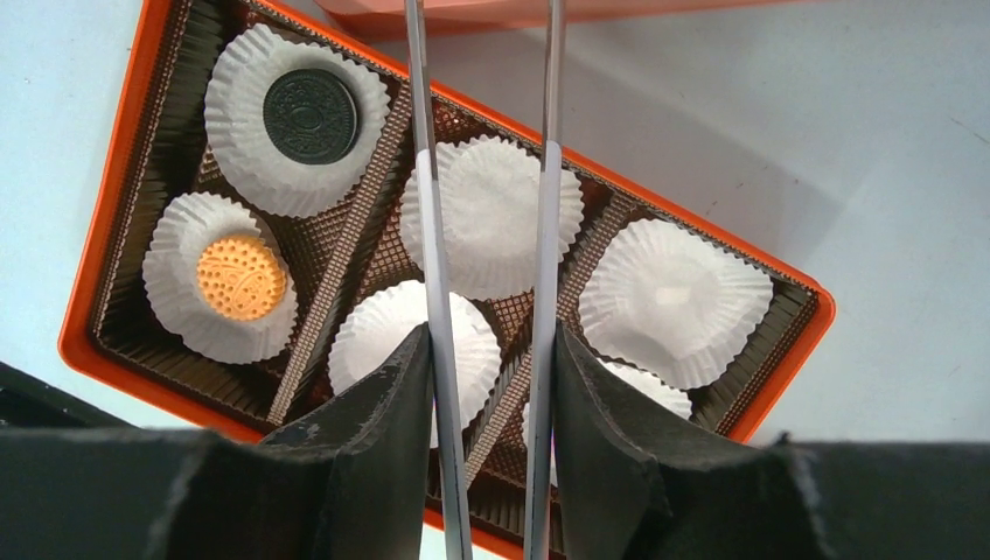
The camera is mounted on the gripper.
Relative to where the black cookie at (311, 110) is in the frame, is the orange cookie at (238, 271) up or down? Down
Is the orange box at (84, 356) located at a straight-line distance greater than 6.2 inches from the gripper's fingertips? True or false? True
Is the gripper to the right or left of the black cookie at (311, 110) in the image? Right
